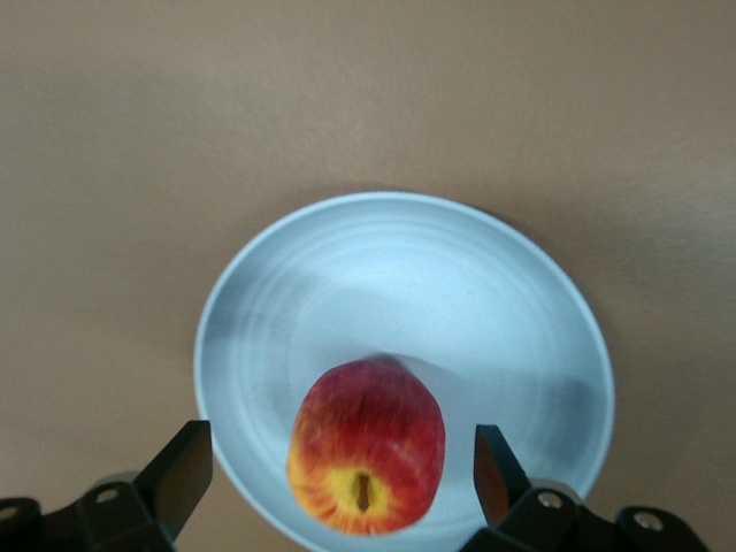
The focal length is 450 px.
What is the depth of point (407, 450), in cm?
17.5
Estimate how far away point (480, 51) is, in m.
0.19
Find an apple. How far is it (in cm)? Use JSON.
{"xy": [366, 447], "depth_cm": 17.3}
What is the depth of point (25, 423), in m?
0.29
